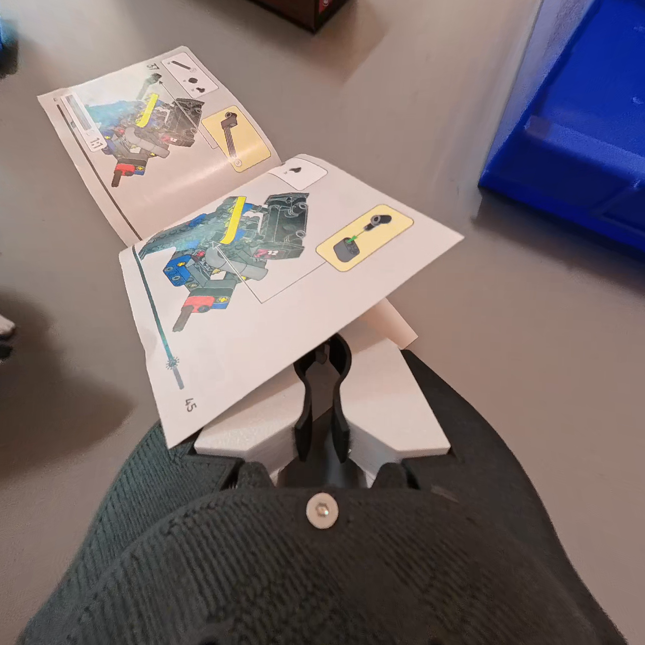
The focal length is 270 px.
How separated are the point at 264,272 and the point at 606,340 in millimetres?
201

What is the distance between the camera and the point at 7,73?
0.597 feet

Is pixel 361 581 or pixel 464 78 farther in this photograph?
pixel 464 78

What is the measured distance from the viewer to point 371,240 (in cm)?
9.4

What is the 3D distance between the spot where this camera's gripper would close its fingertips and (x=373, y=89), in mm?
169

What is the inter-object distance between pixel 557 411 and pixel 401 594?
0.158 m

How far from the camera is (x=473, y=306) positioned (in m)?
0.161

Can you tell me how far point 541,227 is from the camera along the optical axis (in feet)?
0.583

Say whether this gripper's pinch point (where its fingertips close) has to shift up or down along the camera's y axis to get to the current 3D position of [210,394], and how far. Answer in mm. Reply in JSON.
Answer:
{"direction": "down", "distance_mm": 35}

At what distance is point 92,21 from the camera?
19.9 centimetres

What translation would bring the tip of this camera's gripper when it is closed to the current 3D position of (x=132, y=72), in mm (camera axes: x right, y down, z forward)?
(-132, -160, 36)

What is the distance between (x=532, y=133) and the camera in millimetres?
128

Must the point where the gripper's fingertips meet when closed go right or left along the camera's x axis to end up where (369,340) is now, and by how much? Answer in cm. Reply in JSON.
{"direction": "right", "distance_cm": 1.7}

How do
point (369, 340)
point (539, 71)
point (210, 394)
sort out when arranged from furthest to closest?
point (539, 71) > point (369, 340) > point (210, 394)

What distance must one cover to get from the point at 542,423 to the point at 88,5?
0.417 metres

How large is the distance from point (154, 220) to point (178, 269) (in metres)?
0.081

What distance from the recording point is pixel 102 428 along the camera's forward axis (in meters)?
0.132

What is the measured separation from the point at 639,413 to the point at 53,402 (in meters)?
0.309

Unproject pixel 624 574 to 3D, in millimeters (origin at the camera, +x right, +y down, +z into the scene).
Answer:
(144, 121, 129)

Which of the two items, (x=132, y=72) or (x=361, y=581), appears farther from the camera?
(x=132, y=72)

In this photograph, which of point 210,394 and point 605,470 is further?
point 605,470

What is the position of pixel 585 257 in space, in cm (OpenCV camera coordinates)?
(16.9, -4.2, 17.4)

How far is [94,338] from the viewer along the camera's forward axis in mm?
142

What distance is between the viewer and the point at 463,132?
194mm

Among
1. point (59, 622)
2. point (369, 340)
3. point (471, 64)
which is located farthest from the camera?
point (471, 64)

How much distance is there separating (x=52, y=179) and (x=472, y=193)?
0.265m

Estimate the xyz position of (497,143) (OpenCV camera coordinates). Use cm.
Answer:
(11.3, -11.6, 17.5)
